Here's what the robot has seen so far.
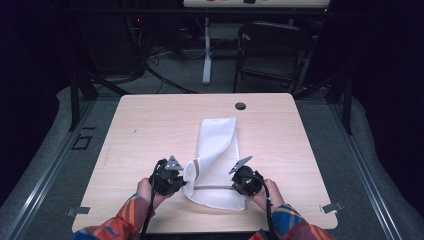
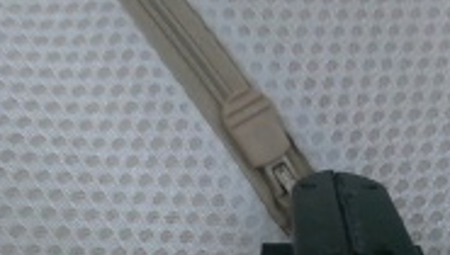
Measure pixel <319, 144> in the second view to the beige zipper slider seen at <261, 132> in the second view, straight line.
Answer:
1.2 cm
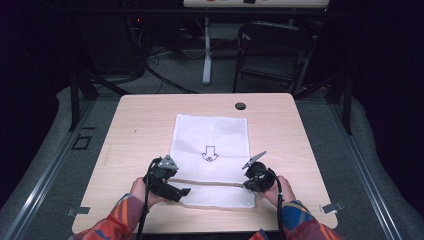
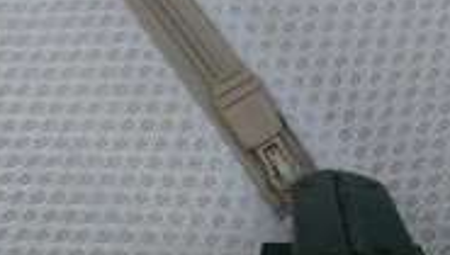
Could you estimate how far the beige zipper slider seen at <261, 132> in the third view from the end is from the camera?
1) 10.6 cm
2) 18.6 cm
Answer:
1) 10.6 cm
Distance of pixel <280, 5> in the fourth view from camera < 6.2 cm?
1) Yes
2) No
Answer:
2) No
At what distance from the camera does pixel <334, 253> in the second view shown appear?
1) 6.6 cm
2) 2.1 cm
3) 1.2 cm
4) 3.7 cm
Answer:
1) 6.6 cm
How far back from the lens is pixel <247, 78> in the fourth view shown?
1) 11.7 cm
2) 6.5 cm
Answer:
1) 11.7 cm
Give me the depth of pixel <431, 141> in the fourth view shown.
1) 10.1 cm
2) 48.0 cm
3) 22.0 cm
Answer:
1) 10.1 cm
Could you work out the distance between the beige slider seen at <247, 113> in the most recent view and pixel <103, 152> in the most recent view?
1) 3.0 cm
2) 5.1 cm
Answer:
1) 3.0 cm
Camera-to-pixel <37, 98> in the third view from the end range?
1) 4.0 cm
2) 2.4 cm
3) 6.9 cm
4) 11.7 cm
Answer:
4) 11.7 cm
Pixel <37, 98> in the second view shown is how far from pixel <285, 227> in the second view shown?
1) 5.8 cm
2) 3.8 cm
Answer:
1) 5.8 cm
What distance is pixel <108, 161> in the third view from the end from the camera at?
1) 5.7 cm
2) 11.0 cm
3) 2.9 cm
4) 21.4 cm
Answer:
2) 11.0 cm
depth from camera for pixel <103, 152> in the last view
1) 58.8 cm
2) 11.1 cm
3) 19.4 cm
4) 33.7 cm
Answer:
2) 11.1 cm
